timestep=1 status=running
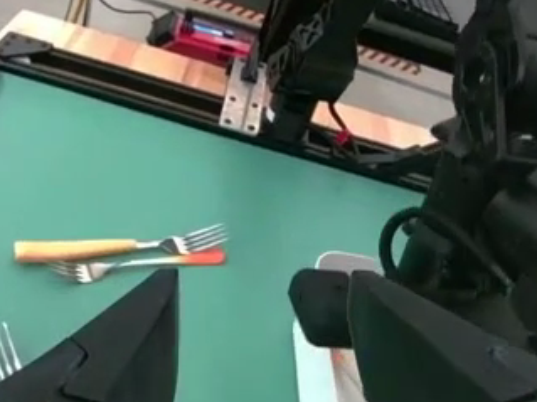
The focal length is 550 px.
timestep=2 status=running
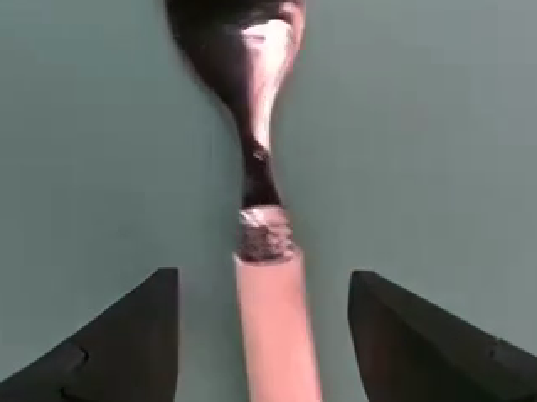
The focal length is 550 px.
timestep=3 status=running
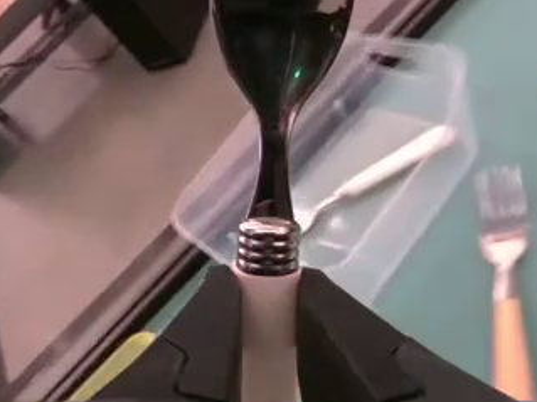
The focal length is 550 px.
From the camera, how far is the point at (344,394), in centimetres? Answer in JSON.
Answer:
{"estimate_cm": 7.4}
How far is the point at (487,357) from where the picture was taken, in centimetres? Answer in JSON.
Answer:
{"estimate_cm": 31.7}
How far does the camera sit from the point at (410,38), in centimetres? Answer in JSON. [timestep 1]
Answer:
{"estimate_cm": 97.9}
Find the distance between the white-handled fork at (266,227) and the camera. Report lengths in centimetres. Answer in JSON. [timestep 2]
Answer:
{"estimate_cm": 10.7}
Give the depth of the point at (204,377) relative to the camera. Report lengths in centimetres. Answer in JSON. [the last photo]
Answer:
{"estimate_cm": 6.3}
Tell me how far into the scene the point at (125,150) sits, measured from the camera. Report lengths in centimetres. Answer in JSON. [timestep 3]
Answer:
{"estimate_cm": 227.1}
